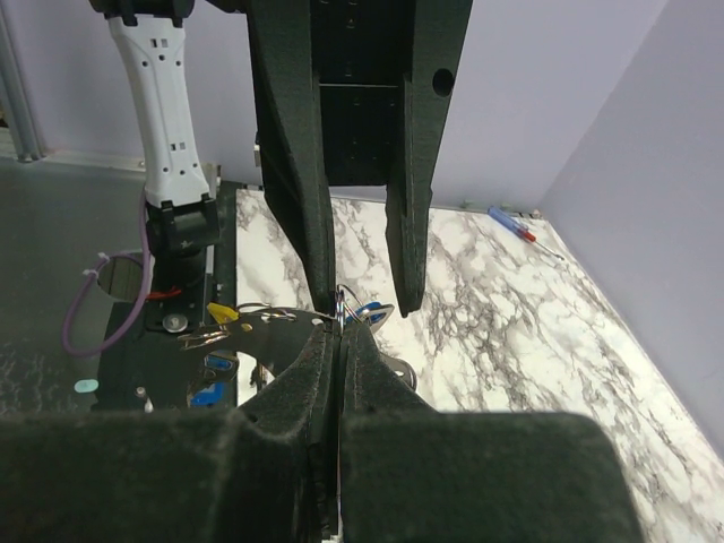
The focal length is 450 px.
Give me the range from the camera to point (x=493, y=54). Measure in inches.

30.9 in

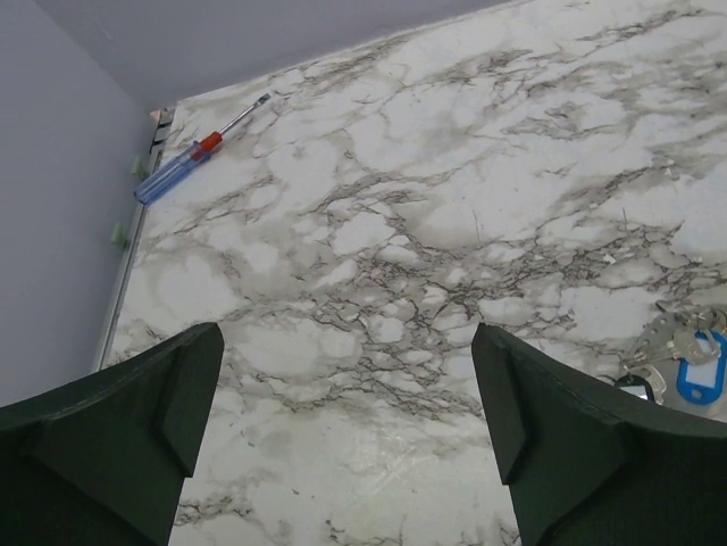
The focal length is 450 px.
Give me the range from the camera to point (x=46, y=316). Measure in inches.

17.5 in

